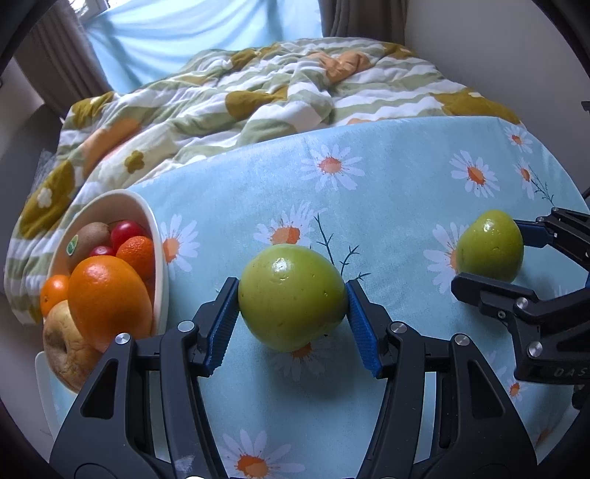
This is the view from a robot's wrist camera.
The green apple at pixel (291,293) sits 9 cm from the camera.
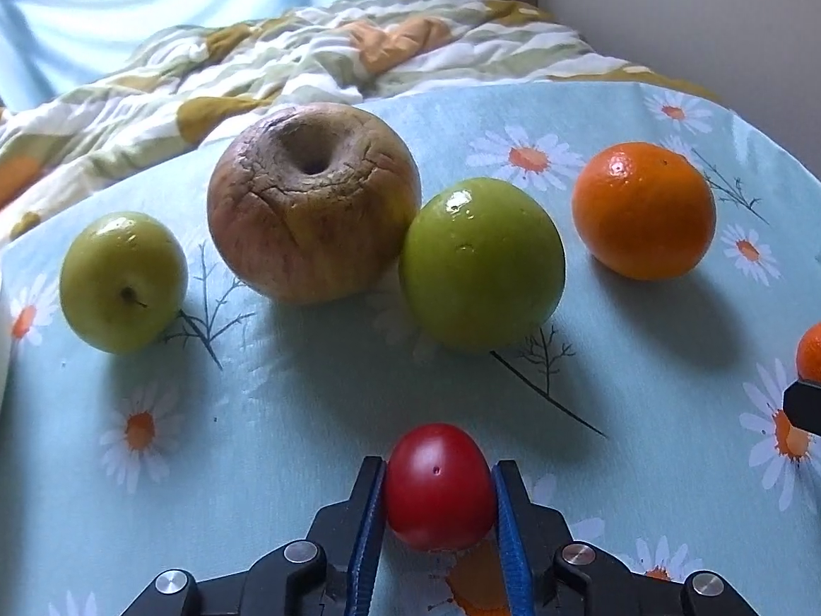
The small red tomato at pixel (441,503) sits 10 cm from the camera.
